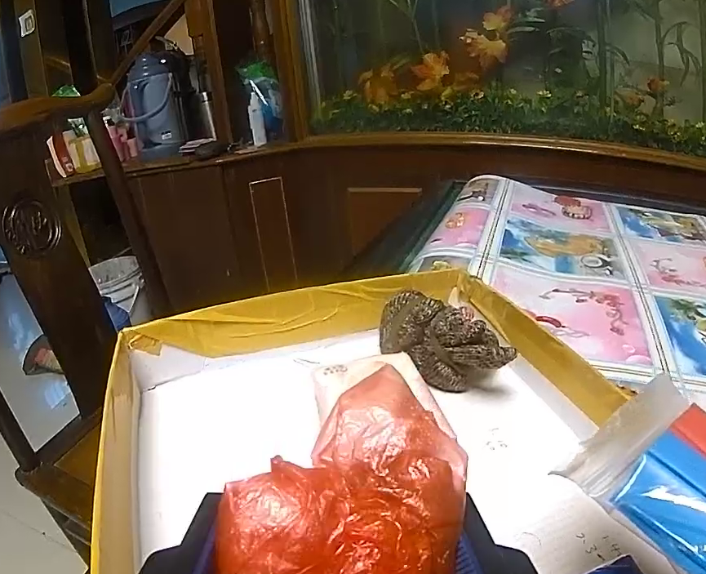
the yellow-rimmed box located at x=106, y=442 distance to camera = 0.19 m
depth gap point x=407, y=18 vs the crumpled red bag located at x=339, y=541 = 1.23 m
farther target (point x=650, y=263, point x=229, y=237) = point x=229, y=237
point x=446, y=285 range from camera = 0.35 m
